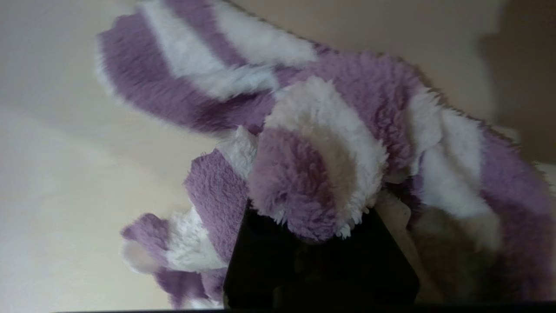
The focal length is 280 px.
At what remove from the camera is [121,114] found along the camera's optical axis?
140 mm

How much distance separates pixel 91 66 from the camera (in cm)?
13.4

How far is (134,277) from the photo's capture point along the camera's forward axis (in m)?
0.15

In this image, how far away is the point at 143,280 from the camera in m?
0.16

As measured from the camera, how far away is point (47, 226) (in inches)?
5.75

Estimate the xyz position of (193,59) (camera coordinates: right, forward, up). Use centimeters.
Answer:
(-3.9, 12.8, 4.5)

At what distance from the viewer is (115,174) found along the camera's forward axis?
146 millimetres

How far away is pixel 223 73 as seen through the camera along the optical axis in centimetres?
12.6

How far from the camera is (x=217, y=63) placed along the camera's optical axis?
126 mm

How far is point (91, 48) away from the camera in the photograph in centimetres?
13.2
